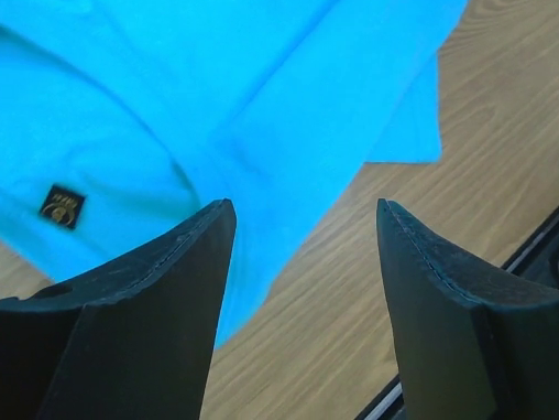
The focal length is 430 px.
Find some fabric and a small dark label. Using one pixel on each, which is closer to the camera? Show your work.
Fabric: at (181, 50), depth ≈ 23.4 cm
Small dark label: at (63, 204), depth ≈ 20.3 cm
Compare the depths: 20.3 < 23.4
Closer to the camera: small dark label
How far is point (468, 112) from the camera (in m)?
0.34
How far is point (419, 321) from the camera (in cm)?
8.9
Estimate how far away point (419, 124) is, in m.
0.31
